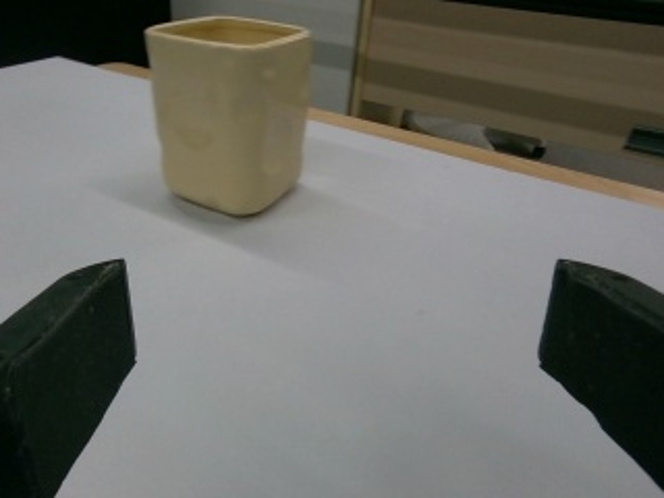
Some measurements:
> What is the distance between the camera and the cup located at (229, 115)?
10.1 inches.
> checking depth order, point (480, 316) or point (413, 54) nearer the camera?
Point (480, 316).
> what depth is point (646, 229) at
13.6 inches.
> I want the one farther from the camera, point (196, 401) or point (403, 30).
Point (403, 30).
